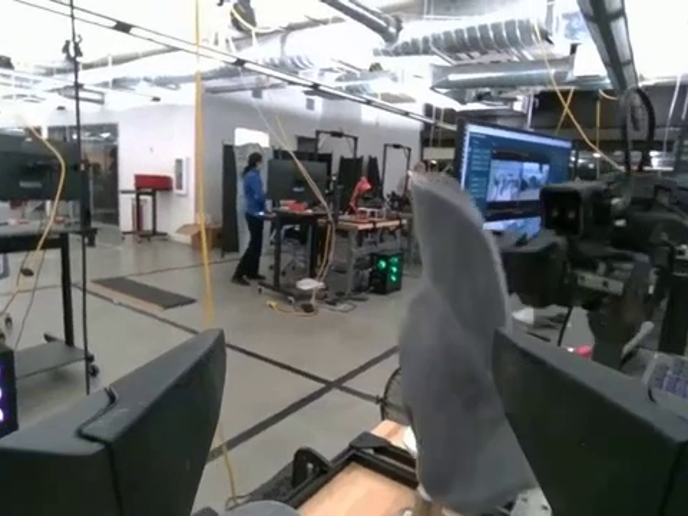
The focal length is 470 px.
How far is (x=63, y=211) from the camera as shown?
2730 millimetres

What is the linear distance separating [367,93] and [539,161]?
4.58 m

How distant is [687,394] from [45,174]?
119.68 inches

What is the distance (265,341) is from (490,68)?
3779 millimetres

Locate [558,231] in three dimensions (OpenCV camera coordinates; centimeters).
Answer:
(20.3, -2.5, 45.5)

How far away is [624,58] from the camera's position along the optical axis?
3.61 metres

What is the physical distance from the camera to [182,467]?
3.13 inches

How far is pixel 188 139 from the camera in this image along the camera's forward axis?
614.8 centimetres

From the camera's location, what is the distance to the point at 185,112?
6081 millimetres

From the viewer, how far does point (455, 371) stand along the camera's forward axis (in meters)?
0.29

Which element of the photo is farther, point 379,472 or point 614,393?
point 379,472

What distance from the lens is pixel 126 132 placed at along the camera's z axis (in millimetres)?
6076

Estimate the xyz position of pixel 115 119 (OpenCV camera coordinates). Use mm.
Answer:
(-3074, -1861, 6040)

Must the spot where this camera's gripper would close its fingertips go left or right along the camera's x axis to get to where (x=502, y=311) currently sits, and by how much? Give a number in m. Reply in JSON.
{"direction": "right", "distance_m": 0.091}

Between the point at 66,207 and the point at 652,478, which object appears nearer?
the point at 652,478

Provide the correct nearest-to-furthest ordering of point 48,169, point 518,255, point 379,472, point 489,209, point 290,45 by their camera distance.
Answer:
point 518,255 → point 379,472 → point 489,209 → point 48,169 → point 290,45

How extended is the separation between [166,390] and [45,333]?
13.185 feet

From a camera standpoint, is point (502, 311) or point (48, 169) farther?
point (48, 169)

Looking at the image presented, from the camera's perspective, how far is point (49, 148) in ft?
8.45

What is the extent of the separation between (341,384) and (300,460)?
237.5 centimetres

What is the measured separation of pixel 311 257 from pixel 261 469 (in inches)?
123.07

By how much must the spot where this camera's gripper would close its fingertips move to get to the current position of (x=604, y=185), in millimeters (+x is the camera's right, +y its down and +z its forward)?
(232, -86, 325)

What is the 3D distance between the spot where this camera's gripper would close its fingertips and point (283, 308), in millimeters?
4680

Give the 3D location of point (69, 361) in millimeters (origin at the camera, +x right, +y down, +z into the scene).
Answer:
(-1816, 688, 2934)

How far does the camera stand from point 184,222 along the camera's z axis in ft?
20.96

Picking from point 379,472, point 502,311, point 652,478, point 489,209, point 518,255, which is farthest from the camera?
point 489,209

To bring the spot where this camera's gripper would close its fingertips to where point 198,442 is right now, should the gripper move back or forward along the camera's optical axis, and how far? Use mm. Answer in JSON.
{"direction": "back", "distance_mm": 24}
